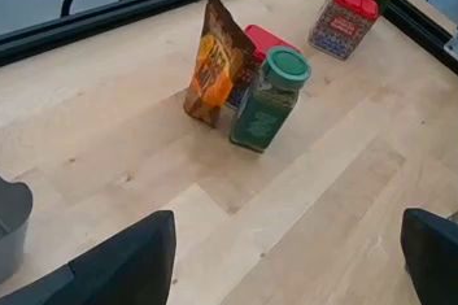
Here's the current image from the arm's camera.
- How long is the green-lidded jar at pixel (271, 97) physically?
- Lengthwise, the green-lidded jar at pixel (271, 97) comes in at around 11.1 cm.
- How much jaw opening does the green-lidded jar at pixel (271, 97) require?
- Side to side, the width of the green-lidded jar at pixel (271, 97) is about 4.2 cm.
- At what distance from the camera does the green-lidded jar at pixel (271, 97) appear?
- In this image, the depth of the green-lidded jar at pixel (271, 97) is roughly 38.7 cm.
